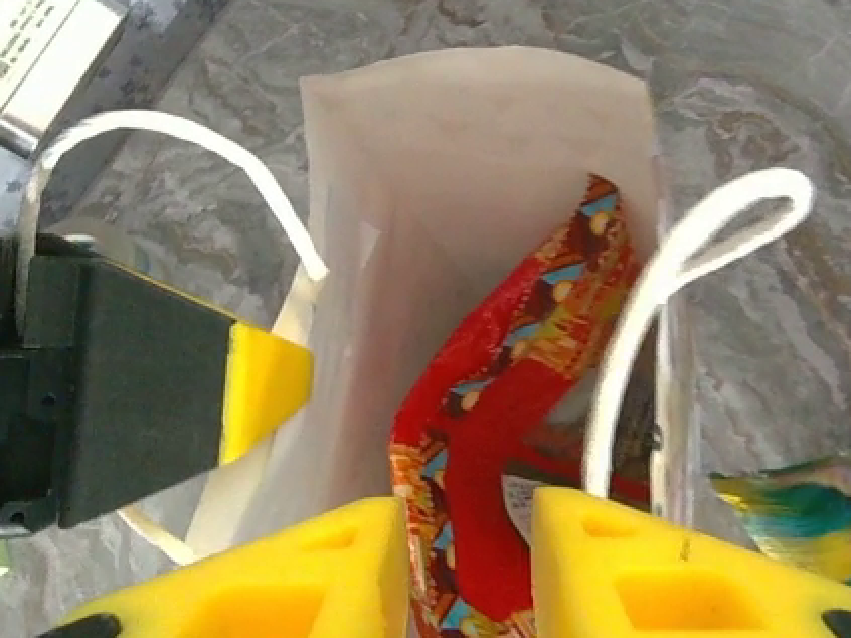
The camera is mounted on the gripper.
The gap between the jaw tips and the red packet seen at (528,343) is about nineteen centimetres.
